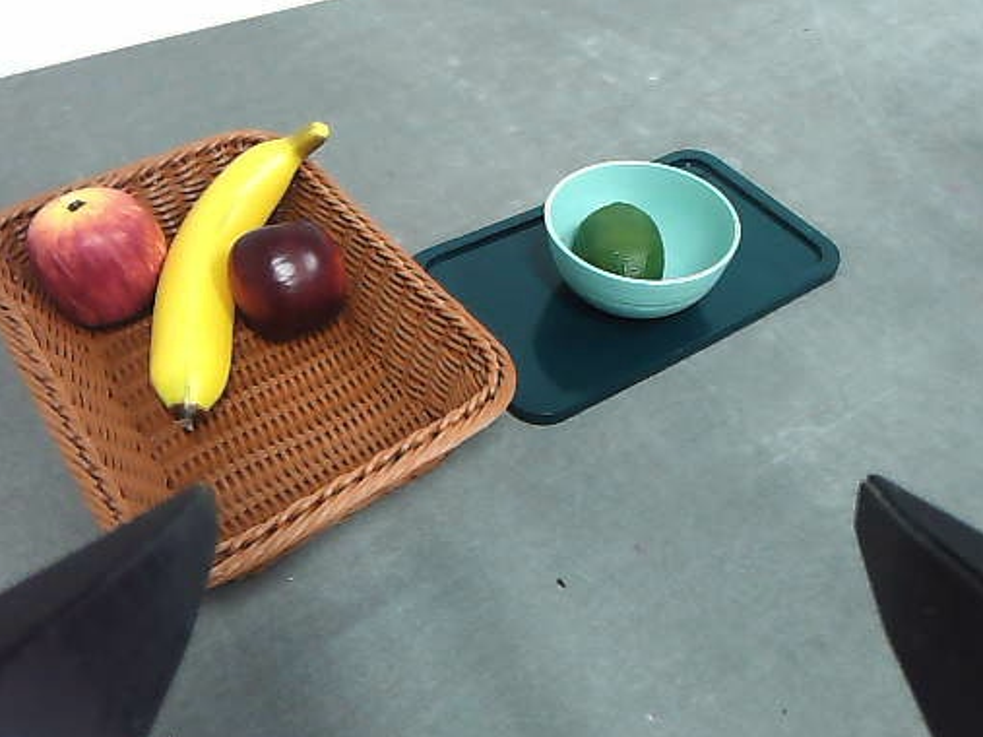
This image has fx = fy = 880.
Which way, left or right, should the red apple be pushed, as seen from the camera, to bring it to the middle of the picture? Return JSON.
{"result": "right"}
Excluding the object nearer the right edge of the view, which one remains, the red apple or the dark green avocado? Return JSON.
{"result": "the red apple"}
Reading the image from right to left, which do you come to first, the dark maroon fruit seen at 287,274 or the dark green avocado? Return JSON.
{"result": "the dark green avocado"}
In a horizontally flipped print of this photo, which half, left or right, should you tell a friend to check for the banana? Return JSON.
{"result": "right"}
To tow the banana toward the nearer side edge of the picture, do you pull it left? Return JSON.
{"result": "yes"}
